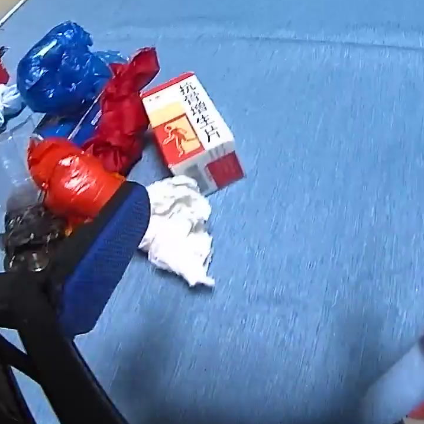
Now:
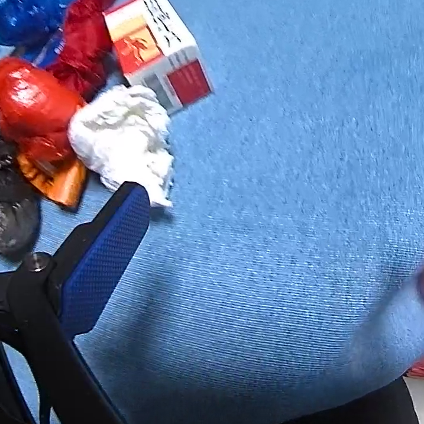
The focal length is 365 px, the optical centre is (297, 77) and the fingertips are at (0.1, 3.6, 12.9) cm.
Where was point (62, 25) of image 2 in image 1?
[99, 99]
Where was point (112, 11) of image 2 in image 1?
[149, 93]
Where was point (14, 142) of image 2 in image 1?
[63, 218]
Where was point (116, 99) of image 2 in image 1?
[164, 193]
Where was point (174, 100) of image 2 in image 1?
[211, 184]
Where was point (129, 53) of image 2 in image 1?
[170, 142]
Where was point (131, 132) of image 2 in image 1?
[177, 218]
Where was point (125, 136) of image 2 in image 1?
[172, 222]
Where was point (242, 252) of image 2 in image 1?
[274, 321]
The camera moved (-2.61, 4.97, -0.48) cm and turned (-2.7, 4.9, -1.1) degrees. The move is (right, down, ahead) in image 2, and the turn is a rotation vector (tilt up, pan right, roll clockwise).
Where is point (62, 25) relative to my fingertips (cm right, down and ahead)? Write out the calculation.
Same point in image 1: (99, 99)
Lens distortion: too large to triangulate
Estimated depth ≈ 24.3 cm
Right of the camera ≈ -18.6 cm
Down from the camera ≈ -4.1 cm
From the fingertips = (right, down, depth) − fingertips = (-18.6, -4.1, 24.3) − (0.1, 3.6, 12.9) = (-18.7, -7.7, 11.4) cm
Would closing now pinch that exact spot? no
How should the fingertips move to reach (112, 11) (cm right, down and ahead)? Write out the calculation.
Same point in image 1: (149, 93)
Lens distortion: too large to triangulate
Estimated depth ≈ 23.8 cm
Right of the camera ≈ -13.5 cm
Down from the camera ≈ -4.8 cm
From the fingertips = (right, down, depth) − fingertips = (-13.5, -4.8, 23.8) − (0.1, 3.6, 12.9) = (-13.6, -8.4, 10.9) cm
Would closing now pinch that exact spot? no
